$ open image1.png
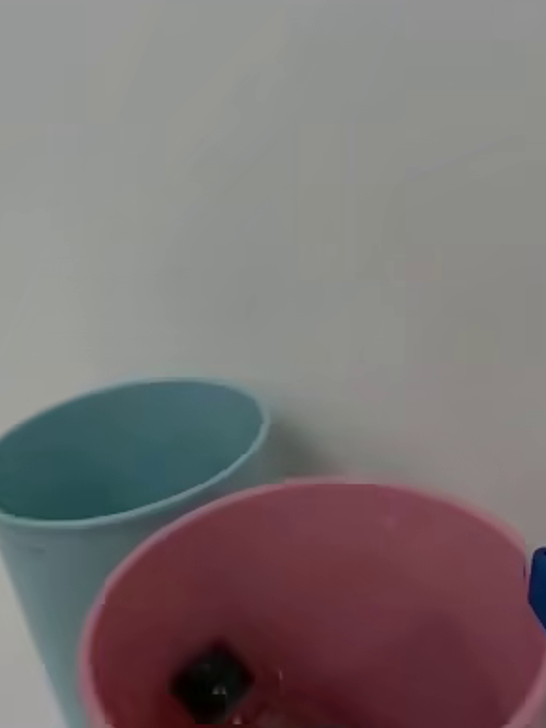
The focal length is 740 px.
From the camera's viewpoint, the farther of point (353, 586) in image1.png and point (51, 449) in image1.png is point (51, 449) in image1.png.
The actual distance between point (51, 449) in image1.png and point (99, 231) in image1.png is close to 158 millimetres.
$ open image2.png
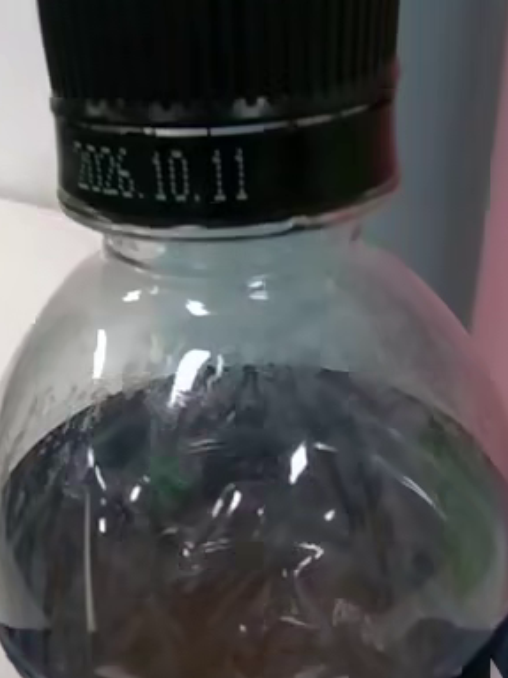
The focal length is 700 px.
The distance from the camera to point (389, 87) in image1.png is 337 millimetres.
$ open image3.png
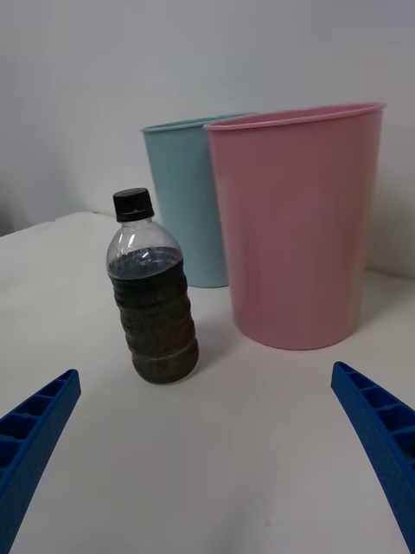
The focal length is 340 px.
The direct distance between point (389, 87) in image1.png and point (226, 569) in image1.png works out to 231 millimetres.
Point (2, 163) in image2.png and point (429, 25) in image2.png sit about 467 millimetres from each other.
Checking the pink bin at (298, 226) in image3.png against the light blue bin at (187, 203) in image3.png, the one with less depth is the pink bin.
